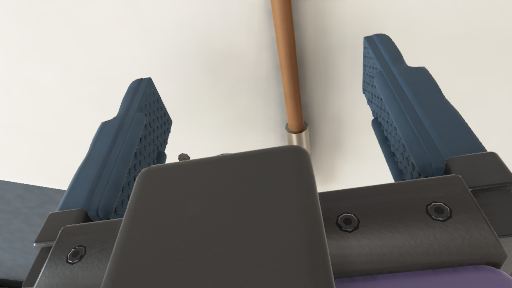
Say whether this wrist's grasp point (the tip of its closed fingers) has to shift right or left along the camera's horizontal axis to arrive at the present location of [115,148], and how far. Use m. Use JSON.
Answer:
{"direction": "left", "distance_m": 0.051}

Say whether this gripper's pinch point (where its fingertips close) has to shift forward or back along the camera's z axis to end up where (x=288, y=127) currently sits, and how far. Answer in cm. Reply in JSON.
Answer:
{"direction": "forward", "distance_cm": 10.3}

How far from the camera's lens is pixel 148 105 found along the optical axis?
14.3 cm

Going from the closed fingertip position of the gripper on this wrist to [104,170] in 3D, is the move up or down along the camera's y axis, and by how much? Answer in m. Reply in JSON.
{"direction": "down", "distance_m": 0.037}

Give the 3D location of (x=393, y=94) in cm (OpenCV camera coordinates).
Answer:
(4.5, -1.6, 11.0)

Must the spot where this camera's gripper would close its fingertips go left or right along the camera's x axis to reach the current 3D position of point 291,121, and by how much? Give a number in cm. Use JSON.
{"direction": "right", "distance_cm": 2.5}

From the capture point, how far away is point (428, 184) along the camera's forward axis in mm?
71

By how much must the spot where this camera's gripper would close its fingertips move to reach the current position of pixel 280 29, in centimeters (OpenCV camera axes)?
(1.3, -4.0, 4.4)

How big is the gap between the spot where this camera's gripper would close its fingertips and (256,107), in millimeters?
99

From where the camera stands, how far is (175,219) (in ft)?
0.16

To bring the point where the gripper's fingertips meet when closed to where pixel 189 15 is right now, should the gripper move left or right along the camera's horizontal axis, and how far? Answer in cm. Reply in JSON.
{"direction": "left", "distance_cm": 4.2}

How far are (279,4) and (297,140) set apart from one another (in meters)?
0.10

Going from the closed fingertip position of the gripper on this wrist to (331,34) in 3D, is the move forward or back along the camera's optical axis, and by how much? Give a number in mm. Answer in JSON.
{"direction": "forward", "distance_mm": 59}

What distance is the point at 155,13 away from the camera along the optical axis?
204mm

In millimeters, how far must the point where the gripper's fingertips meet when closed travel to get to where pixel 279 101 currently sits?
97

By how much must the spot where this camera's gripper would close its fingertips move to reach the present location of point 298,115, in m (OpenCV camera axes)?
(0.030, 0.008, 0.088)

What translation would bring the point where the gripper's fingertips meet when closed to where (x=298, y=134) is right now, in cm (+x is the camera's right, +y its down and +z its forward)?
(3.1, 2.1, 9.6)

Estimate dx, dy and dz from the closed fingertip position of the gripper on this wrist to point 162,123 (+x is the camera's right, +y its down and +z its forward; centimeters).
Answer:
(-4.5, 1.9, 0.0)
